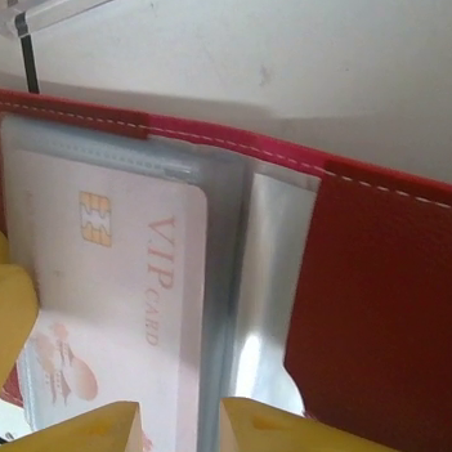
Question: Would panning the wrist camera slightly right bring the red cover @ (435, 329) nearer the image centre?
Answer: yes

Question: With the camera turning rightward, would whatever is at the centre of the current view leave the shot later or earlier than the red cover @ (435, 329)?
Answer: earlier

